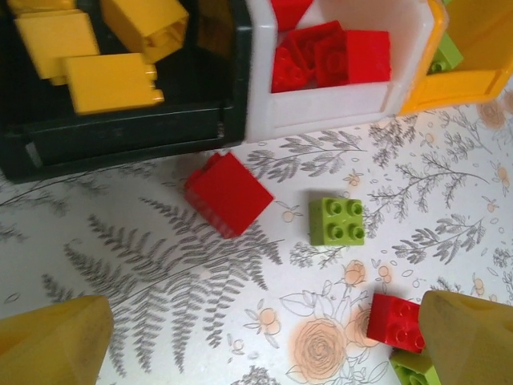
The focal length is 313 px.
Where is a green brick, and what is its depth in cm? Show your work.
Pixel: (336, 221)
Edges: (309, 221), (363, 221)
Span in the image = 363 - 309 = 54 px
Actual span: about 3.6 cm
Depth = focal length * actual span / span in the image = 313 * 3.6 / 54 = 20.9 cm
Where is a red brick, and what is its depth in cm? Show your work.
Pixel: (228, 194)
Edges: (204, 216), (249, 171)
Span in the image = sqrt((249 - 204)^2 + (216 - 171)^2) = 64 px
Actual span: about 3.9 cm
Depth = focal length * actual span / span in the image = 313 * 3.9 / 64 = 19.1 cm
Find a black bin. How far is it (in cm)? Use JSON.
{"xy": [120, 140], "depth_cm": 15.4}
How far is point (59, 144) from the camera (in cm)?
14.1
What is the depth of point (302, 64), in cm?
21.3
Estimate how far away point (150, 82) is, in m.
0.169
